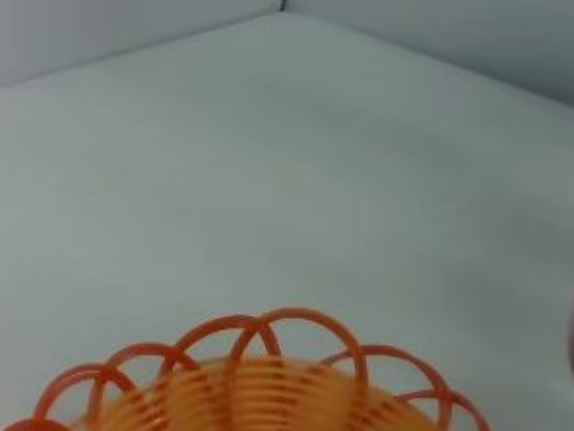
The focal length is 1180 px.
depth at point (452, 377): 47 cm
point (538, 398) depth value: 46 cm
Distance (point (266, 43), point (94, 408)): 49 cm
